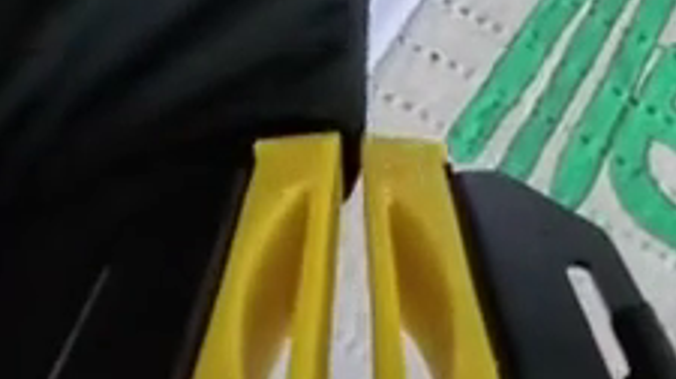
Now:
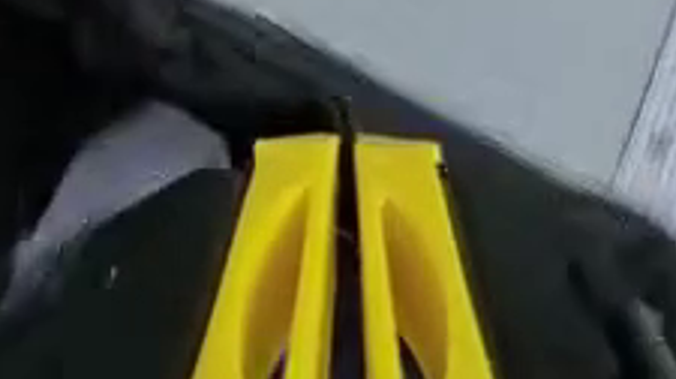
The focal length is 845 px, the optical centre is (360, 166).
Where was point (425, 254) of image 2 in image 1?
moved
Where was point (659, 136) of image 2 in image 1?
out of view
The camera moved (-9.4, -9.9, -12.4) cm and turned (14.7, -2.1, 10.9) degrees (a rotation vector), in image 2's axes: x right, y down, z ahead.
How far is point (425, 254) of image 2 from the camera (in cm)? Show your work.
Match in image 1: it moved, so can't triangulate
Depth ≈ 9.6 cm
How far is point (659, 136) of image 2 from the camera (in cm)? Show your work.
Match in image 1: out of view, so can't triangulate
Depth ≈ 34.9 cm
